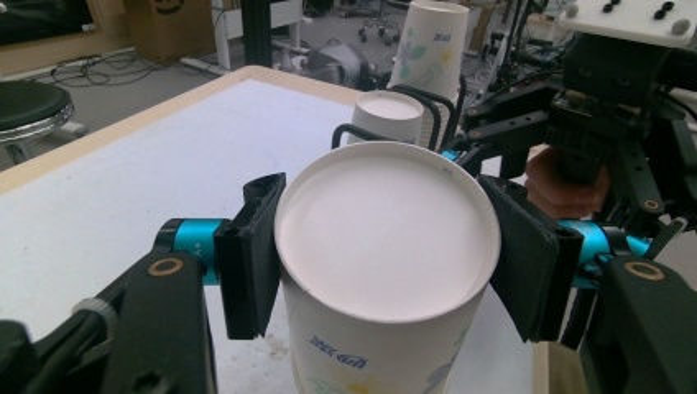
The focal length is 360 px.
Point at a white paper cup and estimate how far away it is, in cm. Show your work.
Pixel: (388, 112)
Edges: (357, 103), (421, 124)
Span in pixels = √((421 - 357)² + (124 - 103)²) = 67 px
Real span ≈ 5.1 cm
Depth = focal length · real span / span in pixels = 360 · 5.1 / 67 = 27.4 cm
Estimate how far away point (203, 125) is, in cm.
50.0
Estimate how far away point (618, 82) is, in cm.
18.1
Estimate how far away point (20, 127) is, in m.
0.86
